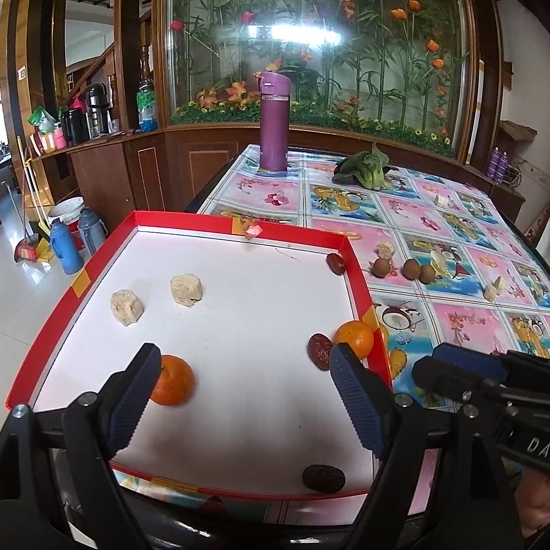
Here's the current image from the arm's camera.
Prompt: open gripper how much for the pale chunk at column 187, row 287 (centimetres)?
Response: 2.6 cm

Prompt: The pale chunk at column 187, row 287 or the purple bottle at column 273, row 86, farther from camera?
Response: the purple bottle

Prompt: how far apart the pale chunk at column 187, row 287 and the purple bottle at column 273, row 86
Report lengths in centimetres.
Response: 45.1 cm

